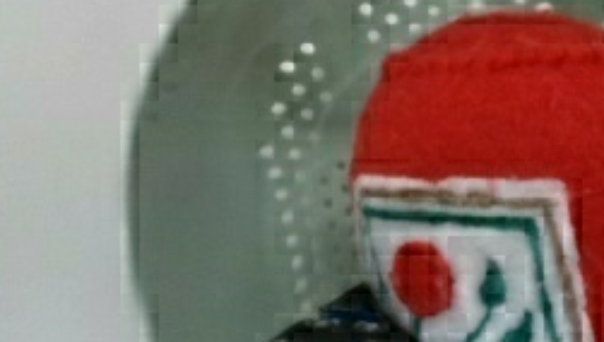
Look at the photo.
Can you tell how far pixel (x=528, y=164) is from the camera in centimeters? It's about 13.1 centimetres away.
Depth-wise, pixel (x=326, y=177) or pixel (x=571, y=193): which comes first? The nearer one is pixel (x=571, y=193).
How far from pixel (x=595, y=160) is pixel (x=528, y=164) in centimeters? About 1.2 centimetres.
Estimate the camera's range to pixel (x=422, y=299). Measure in centimeters. Maybe 13.8 centimetres.
how far away is pixel (x=326, y=177) from pixel (x=422, y=299)
Measure in centimeters. ~7.7 centimetres
Work out how far pixel (x=415, y=307) is from the camera's viewpoint. Measure in centimeters. Close to 13.8 centimetres.
Say the depth of pixel (x=595, y=160). Measure in centimeters. 13.0 centimetres.
Depth reading at pixel (x=126, y=335) in centimeters? About 21.3 centimetres.
